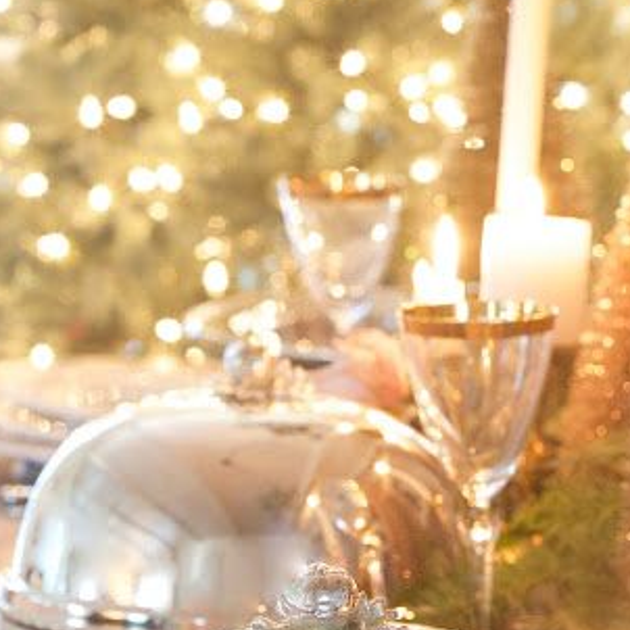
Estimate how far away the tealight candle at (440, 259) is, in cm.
184.1
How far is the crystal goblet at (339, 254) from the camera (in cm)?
230.3
